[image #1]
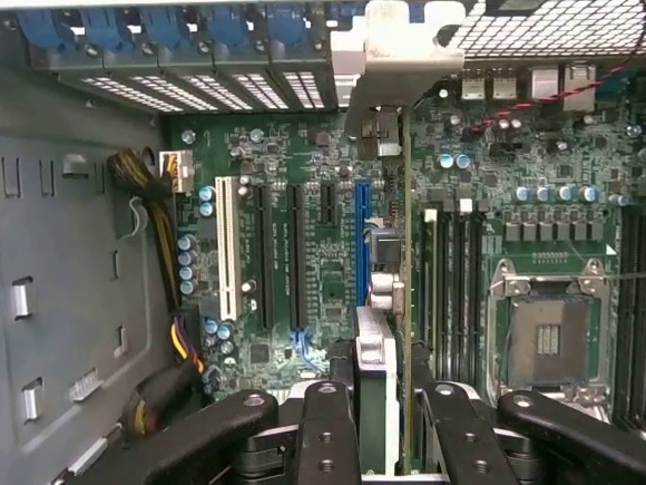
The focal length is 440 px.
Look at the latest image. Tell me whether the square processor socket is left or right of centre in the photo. Right.
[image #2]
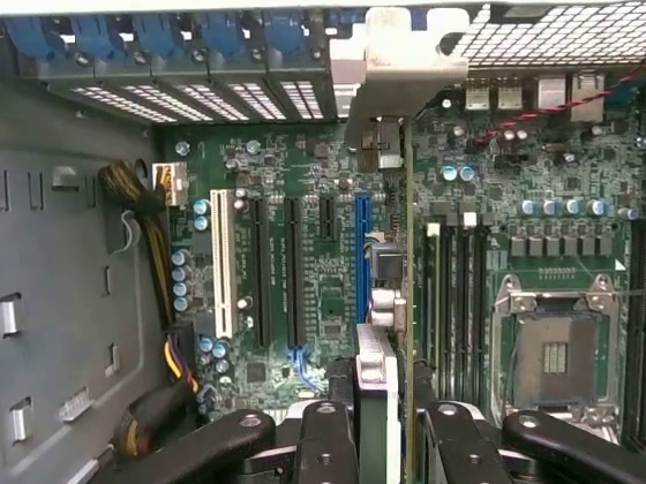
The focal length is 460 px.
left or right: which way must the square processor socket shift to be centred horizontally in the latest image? Left.
